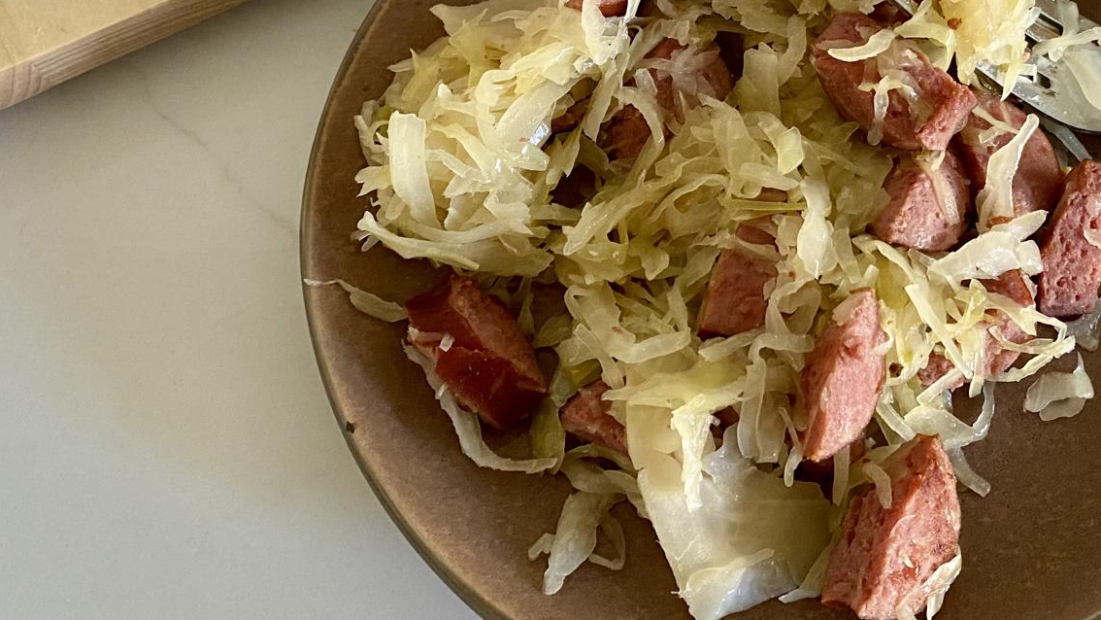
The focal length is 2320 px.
Give me the longest visible dimension of the browned sausage piece at pixel (x=896, y=537). Tell me briefly.
Answer: Roughly 3.9 cm at its longest.
How far is the food on plate at pixel (x=747, y=223) located from the browned sausage piece at pixel (x=896, y=537)? Tell me briefly.
Answer: About 7.8 cm apart.
I'm about to grab the browned sausage piece at pixel (x=896, y=537). How wide is it? Answer in a sentence.
Answer: It measures about 2.3 cm.
